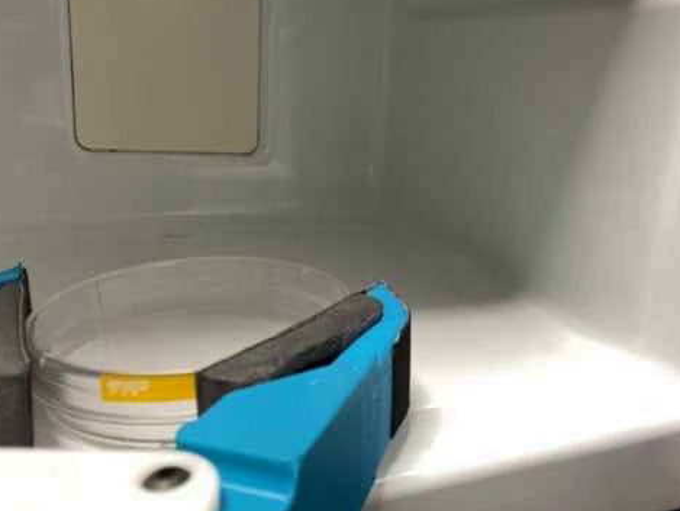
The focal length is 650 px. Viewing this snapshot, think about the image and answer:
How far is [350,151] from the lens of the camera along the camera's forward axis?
16.25 inches

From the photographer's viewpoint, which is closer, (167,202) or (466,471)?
(466,471)

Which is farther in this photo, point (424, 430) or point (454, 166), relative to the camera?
point (454, 166)

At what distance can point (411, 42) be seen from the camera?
1.239 ft

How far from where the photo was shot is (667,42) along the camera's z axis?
0.682 ft

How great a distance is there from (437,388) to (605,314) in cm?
8.0

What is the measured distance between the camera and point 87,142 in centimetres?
36.8

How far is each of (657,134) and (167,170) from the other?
0.888ft

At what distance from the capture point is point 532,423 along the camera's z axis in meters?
0.192

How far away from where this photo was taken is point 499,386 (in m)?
0.212

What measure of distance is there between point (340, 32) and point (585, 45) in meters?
0.180

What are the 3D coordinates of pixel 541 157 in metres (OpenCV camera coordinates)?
(0.087, -0.042, 0.276)

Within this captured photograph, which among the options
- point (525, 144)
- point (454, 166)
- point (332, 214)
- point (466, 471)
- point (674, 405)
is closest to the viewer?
point (466, 471)

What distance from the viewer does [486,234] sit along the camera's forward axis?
0.320 m

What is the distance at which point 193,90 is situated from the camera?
0.378 metres

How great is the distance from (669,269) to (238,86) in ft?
0.860

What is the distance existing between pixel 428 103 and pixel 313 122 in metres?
0.076

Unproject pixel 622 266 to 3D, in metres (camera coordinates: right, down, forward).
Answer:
(0.103, 0.004, 0.234)

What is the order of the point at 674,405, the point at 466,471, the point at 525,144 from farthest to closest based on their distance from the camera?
1. the point at 525,144
2. the point at 674,405
3. the point at 466,471

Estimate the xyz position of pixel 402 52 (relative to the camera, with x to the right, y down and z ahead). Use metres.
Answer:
(0.037, -0.121, 0.388)

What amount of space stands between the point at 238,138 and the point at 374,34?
104 mm

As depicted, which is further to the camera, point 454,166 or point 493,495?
point 454,166

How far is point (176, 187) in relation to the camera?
392 millimetres
